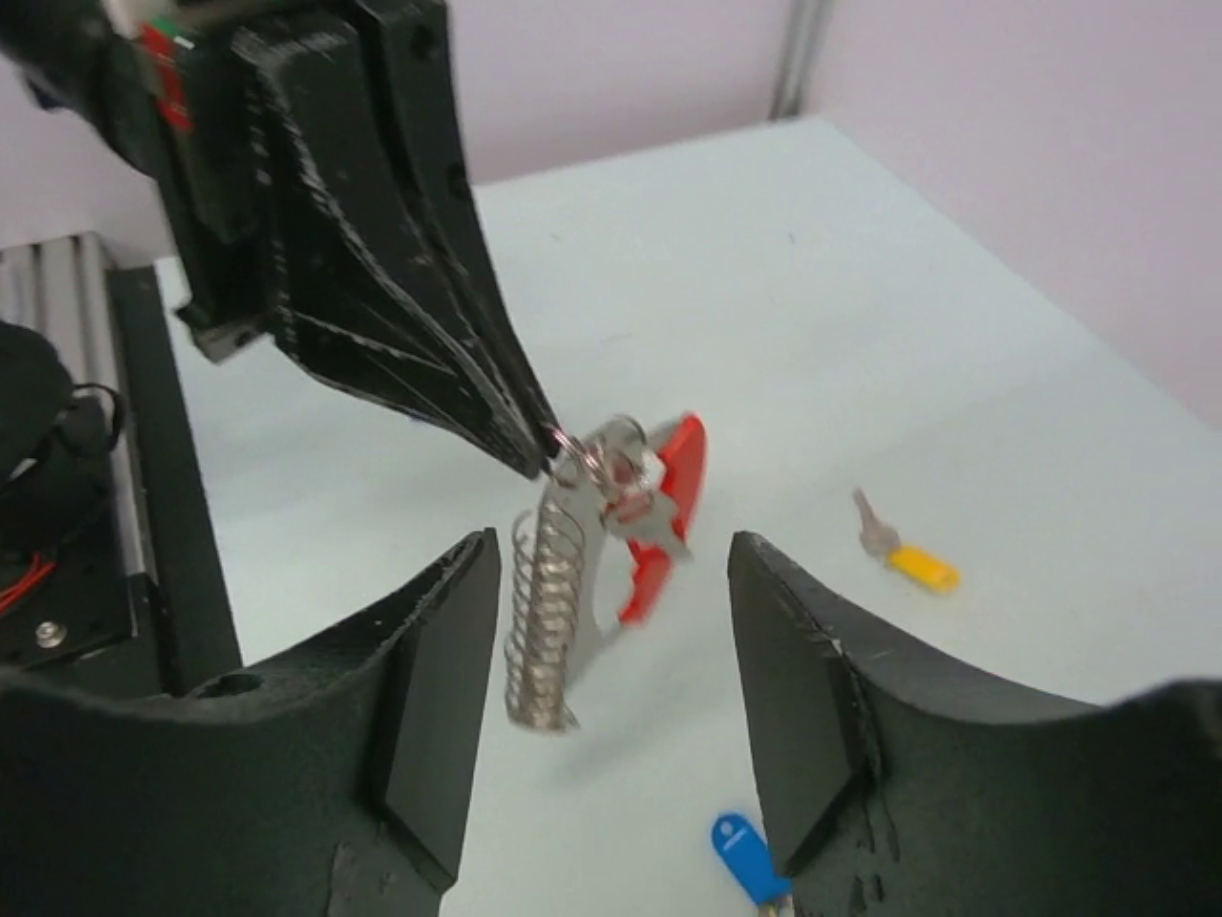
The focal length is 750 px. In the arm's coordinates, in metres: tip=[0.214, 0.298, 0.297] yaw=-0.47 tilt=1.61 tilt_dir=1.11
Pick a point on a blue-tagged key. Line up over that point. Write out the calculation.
Blue-tagged key: pixel (739, 845)
Where the gripper would land: (583, 881)
Error right in the picture ≈ 0.076 m
Error up in the picture ≈ 0.015 m
Picture right, in the arm's axes = (cos(yaw), sin(yaw)) = (cos(-0.47), sin(-0.47)) = (0.892, -0.453)
Picture up, in the arm's axes = (-sin(yaw), cos(yaw)) = (0.453, 0.892)
Move = error right × picture right + error up × picture up = 0.076 × (0.892, -0.453) + 0.015 × (0.453, 0.892) = (0.075, -0.021) m
Target = tip + move = (0.214, 0.298) + (0.075, -0.021) = (0.289, 0.277) m
Length of the move = √(0.075² + (-0.021)²) = 0.078 m
Lined up before the move (within 0.02 m)? 0.078 ≥ 0.02, so no
